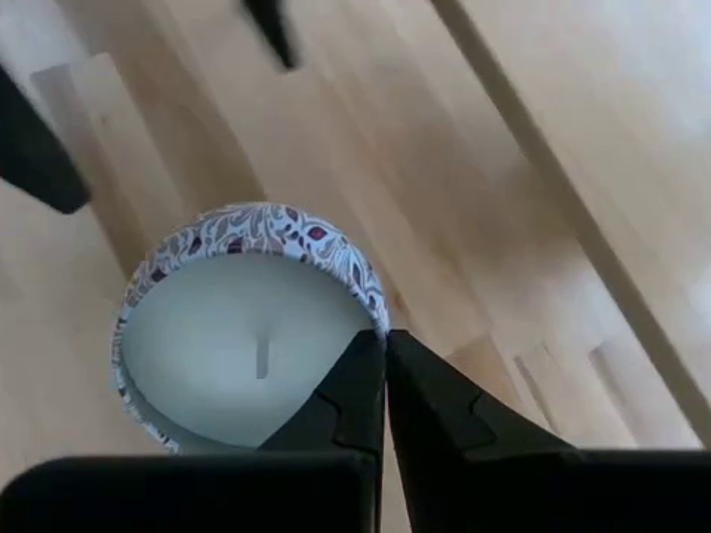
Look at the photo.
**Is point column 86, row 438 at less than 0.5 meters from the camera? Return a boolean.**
true

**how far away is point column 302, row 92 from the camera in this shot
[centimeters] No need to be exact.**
Maybe 30 centimeters.

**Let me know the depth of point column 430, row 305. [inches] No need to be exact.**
Its depth is about 11 inches.

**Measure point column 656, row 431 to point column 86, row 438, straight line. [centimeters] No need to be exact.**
That's roughly 33 centimeters.

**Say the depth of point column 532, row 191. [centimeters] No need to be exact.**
Estimated at 33 centimeters.

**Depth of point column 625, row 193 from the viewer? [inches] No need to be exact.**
Approximately 6 inches.

